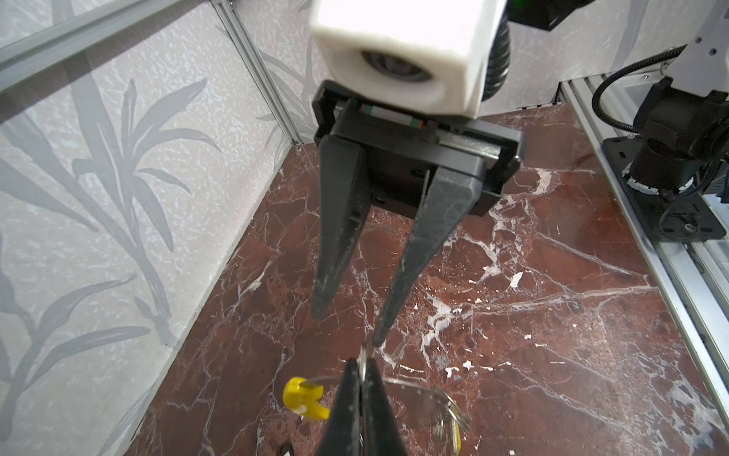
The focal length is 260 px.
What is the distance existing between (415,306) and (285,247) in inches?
11.67

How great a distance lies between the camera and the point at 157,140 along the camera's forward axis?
18.89 inches

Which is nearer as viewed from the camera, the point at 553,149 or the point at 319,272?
the point at 319,272

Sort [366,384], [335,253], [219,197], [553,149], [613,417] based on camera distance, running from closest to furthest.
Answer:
[366,384], [335,253], [613,417], [553,149], [219,197]

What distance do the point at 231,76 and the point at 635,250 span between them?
844 millimetres

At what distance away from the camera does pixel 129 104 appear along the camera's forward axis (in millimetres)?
440

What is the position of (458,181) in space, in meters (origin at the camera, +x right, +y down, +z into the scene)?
(0.041, -0.018, 0.110)

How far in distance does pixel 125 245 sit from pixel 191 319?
0.17 m

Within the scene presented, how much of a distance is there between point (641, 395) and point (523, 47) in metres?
0.60

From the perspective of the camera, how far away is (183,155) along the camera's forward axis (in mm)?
524

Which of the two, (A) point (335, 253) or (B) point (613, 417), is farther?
(B) point (613, 417)

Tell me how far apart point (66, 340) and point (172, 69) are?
18.44 inches

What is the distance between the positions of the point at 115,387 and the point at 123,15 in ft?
1.82

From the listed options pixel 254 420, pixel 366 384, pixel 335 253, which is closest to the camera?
pixel 366 384

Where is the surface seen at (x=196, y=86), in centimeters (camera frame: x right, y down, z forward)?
(-36.2, -28.4, 55.3)

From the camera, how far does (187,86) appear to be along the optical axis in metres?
0.53

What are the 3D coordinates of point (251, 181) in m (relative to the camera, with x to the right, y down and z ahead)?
(-0.301, -0.114, 0.689)

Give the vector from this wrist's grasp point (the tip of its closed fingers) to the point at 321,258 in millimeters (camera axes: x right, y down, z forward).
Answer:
(-19, -37, 24)

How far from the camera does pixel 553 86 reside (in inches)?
23.63

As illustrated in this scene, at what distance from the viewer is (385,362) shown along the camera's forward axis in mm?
351

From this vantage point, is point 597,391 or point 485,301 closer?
point 597,391

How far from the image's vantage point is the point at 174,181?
50.7cm

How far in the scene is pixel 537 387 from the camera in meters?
0.29

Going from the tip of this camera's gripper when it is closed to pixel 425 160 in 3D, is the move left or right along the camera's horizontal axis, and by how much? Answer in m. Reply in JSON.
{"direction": "right", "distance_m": 0.028}

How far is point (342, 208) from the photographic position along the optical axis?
11.7cm

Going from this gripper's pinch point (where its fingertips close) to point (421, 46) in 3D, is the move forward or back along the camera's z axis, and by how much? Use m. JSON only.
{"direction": "back", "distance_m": 0.038}

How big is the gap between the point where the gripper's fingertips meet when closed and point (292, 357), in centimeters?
34.7
